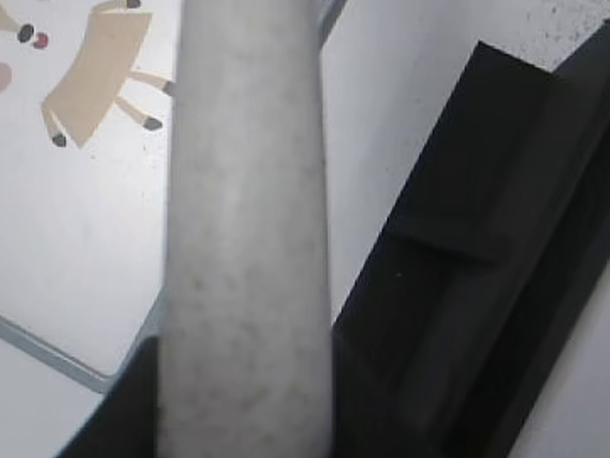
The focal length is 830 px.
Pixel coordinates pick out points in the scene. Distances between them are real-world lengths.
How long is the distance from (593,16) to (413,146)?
8.1 centimetres

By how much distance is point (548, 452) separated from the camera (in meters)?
0.32

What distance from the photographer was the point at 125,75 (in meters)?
0.32

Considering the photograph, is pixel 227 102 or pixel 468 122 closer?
pixel 227 102

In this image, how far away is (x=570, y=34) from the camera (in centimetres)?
31.9

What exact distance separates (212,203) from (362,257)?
0.766ft

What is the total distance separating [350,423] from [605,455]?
0.26m

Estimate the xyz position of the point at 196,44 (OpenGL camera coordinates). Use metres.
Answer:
(-0.013, 0.022, -0.098)

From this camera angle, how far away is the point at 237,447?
0.293ft

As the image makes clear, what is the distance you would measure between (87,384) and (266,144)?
254 millimetres

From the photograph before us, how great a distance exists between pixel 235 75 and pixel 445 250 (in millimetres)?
209

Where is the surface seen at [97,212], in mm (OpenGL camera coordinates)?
(-82, 7, -324)

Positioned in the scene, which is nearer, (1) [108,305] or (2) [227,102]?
(2) [227,102]

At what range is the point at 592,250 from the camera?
0.652ft

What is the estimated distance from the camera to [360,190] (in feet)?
1.06

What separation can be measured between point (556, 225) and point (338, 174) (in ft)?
0.40

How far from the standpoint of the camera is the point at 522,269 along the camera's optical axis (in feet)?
0.67

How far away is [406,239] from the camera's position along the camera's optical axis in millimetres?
312

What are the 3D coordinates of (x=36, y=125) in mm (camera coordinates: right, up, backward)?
(-107, 41, -326)

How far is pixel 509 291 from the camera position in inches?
8.04

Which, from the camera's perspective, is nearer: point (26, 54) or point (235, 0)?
point (235, 0)
